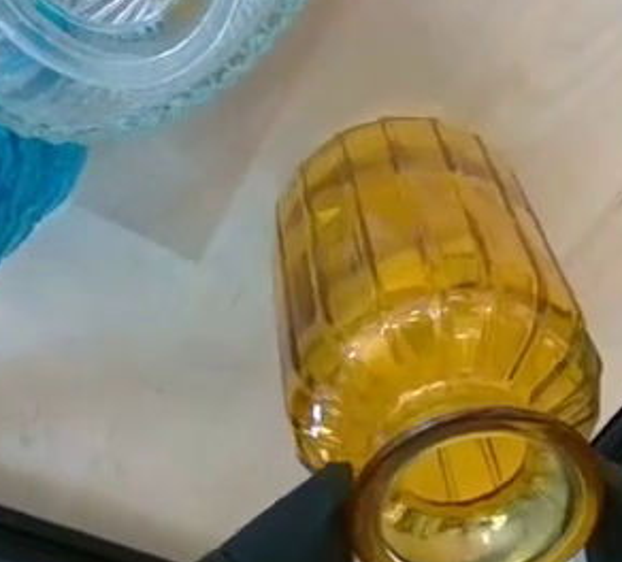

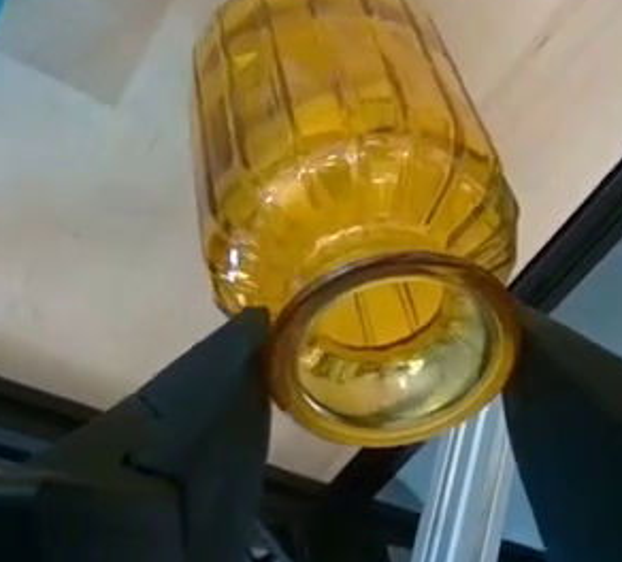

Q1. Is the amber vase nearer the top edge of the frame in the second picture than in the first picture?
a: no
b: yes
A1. b

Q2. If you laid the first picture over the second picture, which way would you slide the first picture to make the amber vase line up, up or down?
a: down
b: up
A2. b

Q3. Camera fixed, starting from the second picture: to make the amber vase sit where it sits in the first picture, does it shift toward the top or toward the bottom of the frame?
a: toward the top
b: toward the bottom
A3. b

